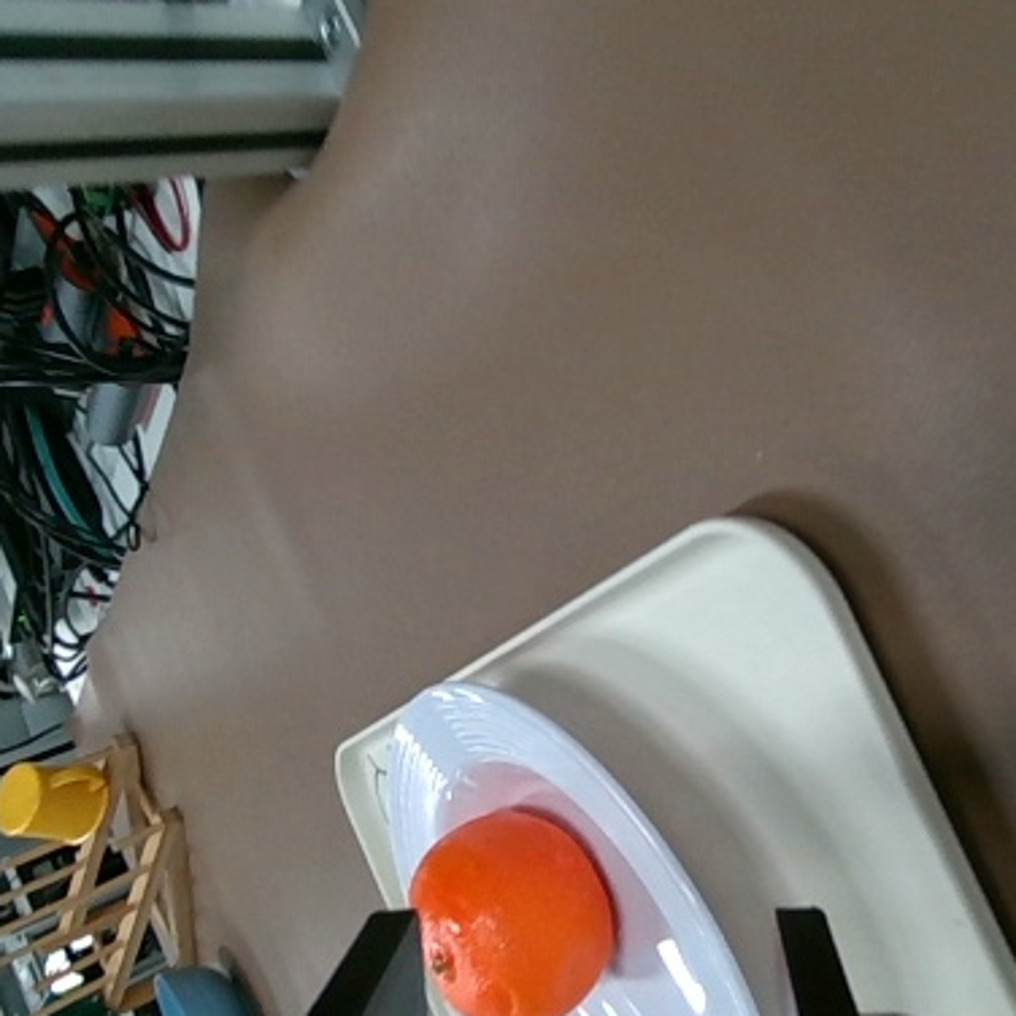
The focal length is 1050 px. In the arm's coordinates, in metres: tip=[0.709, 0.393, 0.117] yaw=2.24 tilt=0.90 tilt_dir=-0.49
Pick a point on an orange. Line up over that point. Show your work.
Orange: at (517, 930)
Spot straight below the gripper: (1003, 695)
Error right in the image ≈ -0.103 m
Error up in the image ≈ -0.097 m
Image right, in the arm's axes = (cos(yaw), sin(yaw)) = (cos(2.24), sin(2.24)) = (-0.620, 0.784)
Image up, in the arm's axes = (-sin(yaw), cos(yaw)) = (-0.784, -0.620)
Move = error right × image right + error up × image up = -0.103 × (-0.620, 0.784) + (-0.097) × (-0.784, -0.620) = (0.140, -0.021) m
New position = tip + move = (0.709, 0.393) + (0.140, -0.021) = (0.849, 0.372) m
Distance to move = √(0.140² + (-0.021)²) = 0.142 m
Lined up before moving (within 0.02 m)? 0.142 ≥ 0.02, so no
